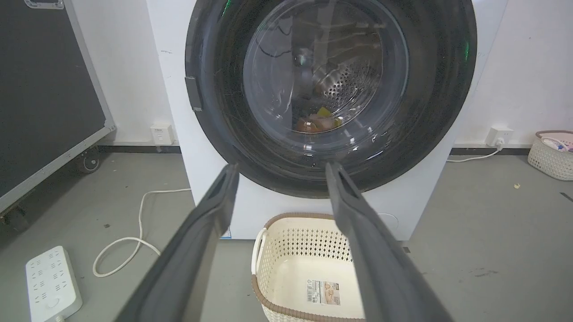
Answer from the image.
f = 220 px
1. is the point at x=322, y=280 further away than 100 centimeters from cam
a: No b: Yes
a: No
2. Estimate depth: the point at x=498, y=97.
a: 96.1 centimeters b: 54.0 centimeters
a: 96.1 centimeters
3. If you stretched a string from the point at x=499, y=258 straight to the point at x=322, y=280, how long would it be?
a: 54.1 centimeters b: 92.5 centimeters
a: 54.1 centimeters
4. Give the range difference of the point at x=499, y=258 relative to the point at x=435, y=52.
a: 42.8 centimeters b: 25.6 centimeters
b: 25.6 centimeters
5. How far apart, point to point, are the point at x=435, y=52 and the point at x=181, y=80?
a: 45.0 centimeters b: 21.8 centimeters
a: 45.0 centimeters
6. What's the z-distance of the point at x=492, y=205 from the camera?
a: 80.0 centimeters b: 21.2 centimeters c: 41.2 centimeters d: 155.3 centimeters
a: 80.0 centimeters
